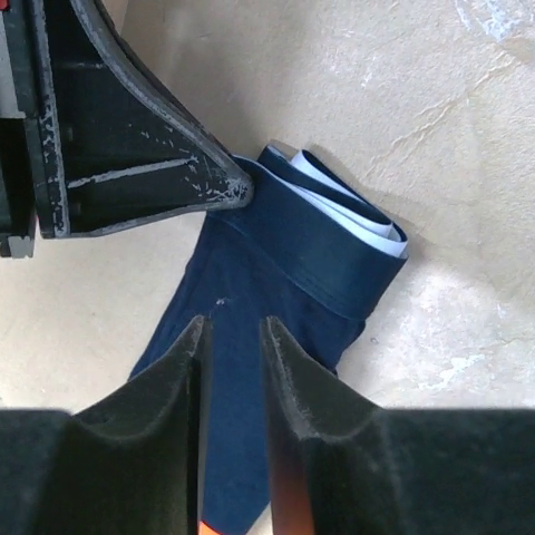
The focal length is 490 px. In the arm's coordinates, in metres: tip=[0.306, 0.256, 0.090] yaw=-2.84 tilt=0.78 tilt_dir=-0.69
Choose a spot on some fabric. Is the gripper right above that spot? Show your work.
Fabric: at (299, 256)
Where the gripper would land: (304, 279)
Error right in the picture ≈ -0.004 m
Error up in the picture ≈ 0.008 m
Picture right, in the arm's axes = (cos(yaw), sin(yaw)) = (cos(-2.84), sin(-2.84)) = (-0.955, -0.297)
Picture up, in the arm's axes = (-sin(yaw), cos(yaw)) = (0.297, -0.955)
Move = error right × picture right + error up × picture up = -0.004 × (-0.955, -0.297) + 0.008 × (0.297, -0.955) = (0.006, -0.006) m
New position = tip + move = (0.306, 0.256) + (0.006, -0.006) = (0.312, 0.250) m
Distance to move = √(0.006² + (-0.006)²) = 0.008 m
Lined up (within 0.02 m)? 0.008 < 0.02, so yes
